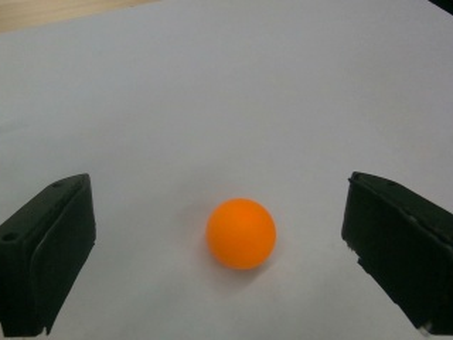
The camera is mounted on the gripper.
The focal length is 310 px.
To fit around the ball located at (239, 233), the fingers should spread 0.04 meters.
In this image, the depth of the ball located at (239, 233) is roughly 0.16 meters.
